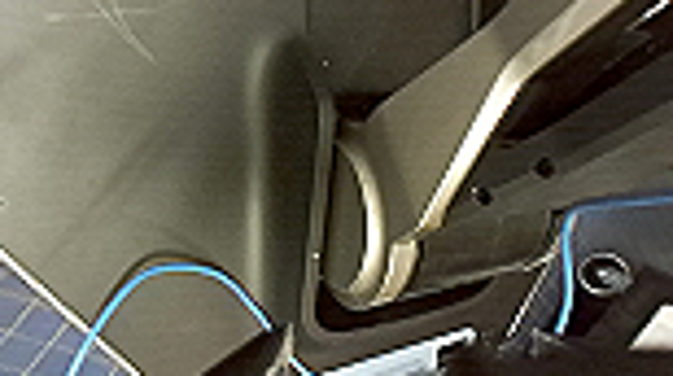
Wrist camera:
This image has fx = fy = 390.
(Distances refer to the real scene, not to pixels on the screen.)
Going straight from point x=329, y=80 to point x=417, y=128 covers 0.126 meters.
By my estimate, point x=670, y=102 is 0.131 meters from the camera.
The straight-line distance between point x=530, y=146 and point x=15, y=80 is 0.249 meters.
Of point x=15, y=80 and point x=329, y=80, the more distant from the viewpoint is point x=329, y=80.
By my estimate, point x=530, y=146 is 0.167 meters from the camera.
